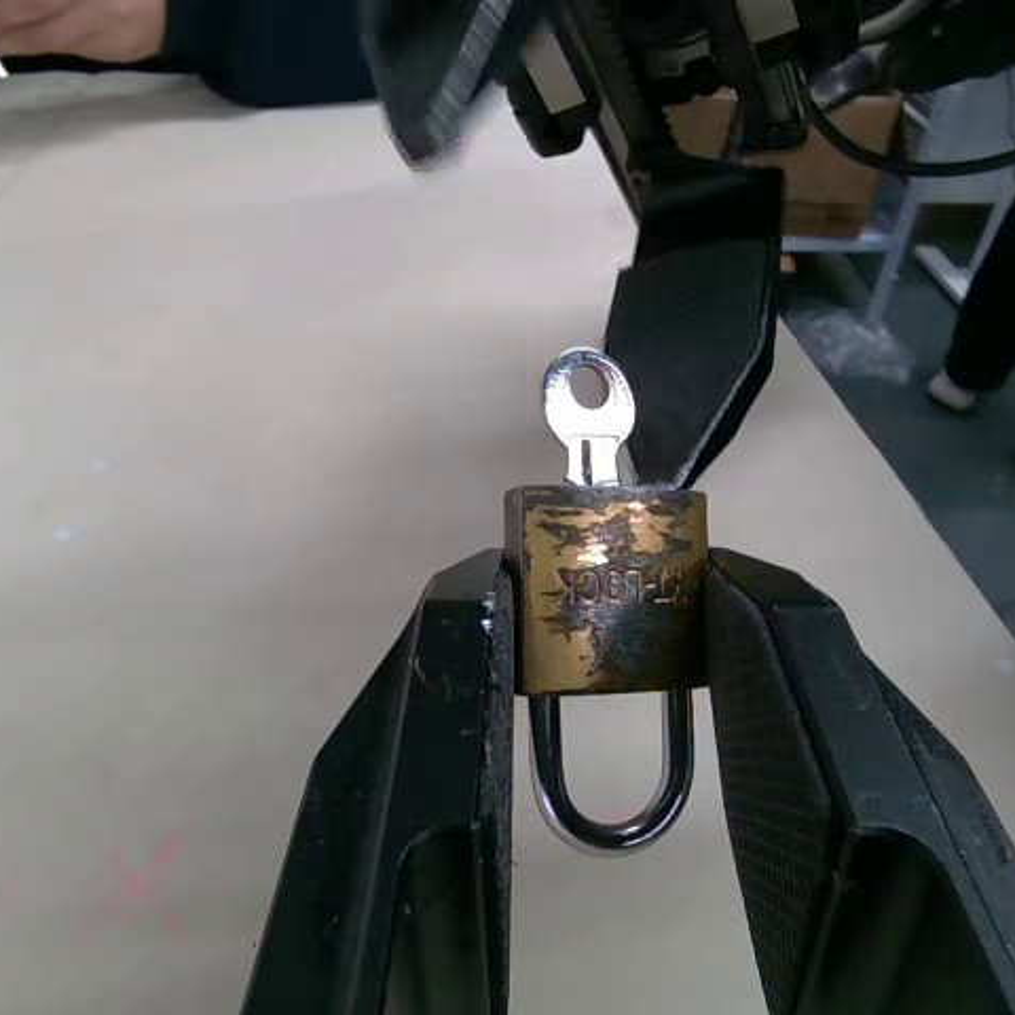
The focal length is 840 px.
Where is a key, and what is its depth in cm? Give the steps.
Position in the image: (588, 413)
Opposite edges: (546, 416), (633, 416)
Span in the image = 633 - 546 = 87 px
Real span ≈ 1.1 cm
Distance from the camera = focal length × real span / span in the image = 840 × 1.1 / 87 = 10.6 cm
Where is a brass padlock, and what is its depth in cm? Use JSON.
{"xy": [605, 591], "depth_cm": 9.5}
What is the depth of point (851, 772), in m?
0.062
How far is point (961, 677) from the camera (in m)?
0.226
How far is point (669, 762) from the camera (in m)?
0.104
